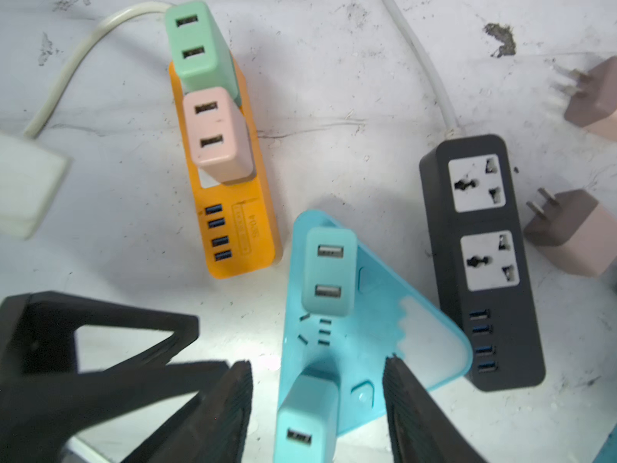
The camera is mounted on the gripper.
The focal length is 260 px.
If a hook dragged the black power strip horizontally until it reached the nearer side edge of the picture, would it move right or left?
right
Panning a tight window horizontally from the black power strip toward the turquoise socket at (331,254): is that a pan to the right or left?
left
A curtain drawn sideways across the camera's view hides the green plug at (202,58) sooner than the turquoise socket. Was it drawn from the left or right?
left
